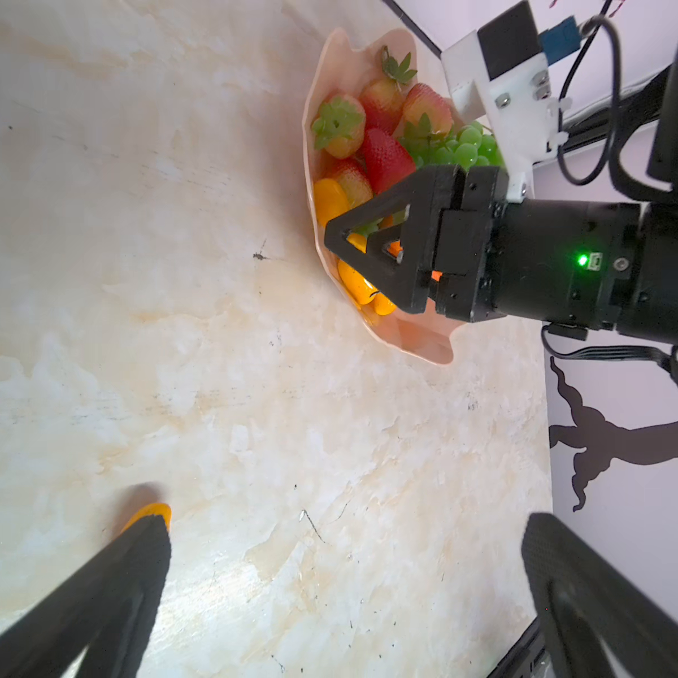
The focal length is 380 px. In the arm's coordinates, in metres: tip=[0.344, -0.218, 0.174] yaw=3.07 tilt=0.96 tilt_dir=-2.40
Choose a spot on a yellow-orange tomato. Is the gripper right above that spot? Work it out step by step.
Yellow-orange tomato: pixel (331, 201)
Spot straight below the gripper: (137, 463)
Gap right in the picture: about 0.097 m
Gap up in the picture: about 0.158 m
Picture right, in the arm's axes = (cos(yaw), sin(yaw)) = (cos(3.07), sin(3.07)) = (-0.997, 0.072)
Picture up, in the arm's axes = (-sin(yaw), cos(yaw)) = (-0.072, -0.997)
Move = gap right * picture right + gap up * picture up = 0.097 * (-0.997, 0.072) + 0.158 * (-0.072, -0.997) = (-0.108, -0.151) m
Goal = tip + move = (0.344, -0.218) + (-0.108, -0.151) = (0.236, -0.369) m
Length of the move = sqrt((-0.108)^2 + (-0.151)^2) = 0.186 m
Lined up (within 0.02 m)? 0.186 >= 0.02, so no
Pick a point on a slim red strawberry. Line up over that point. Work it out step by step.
Slim red strawberry: pixel (387, 159)
Spot straight below the gripper: (137, 463)
Gap right in the picture: about 0.138 m
Gap up in the picture: about 0.198 m
Picture right, in the arm's axes = (cos(yaw), sin(yaw)) = (cos(3.07), sin(3.07)) = (-0.997, 0.072)
Picture up, in the arm's axes = (-sin(yaw), cos(yaw)) = (-0.072, -0.997)
Move = gap right * picture right + gap up * picture up = 0.138 * (-0.997, 0.072) + 0.198 * (-0.072, -0.997) = (-0.152, -0.187) m
Goal = tip + move = (0.344, -0.218) + (-0.152, -0.187) = (0.192, -0.405) m
Length of the move = sqrt((-0.152)^2 + (-0.187)^2) = 0.241 m
Lined up to begin with (within 0.02 m)? 0.241 >= 0.02, so no
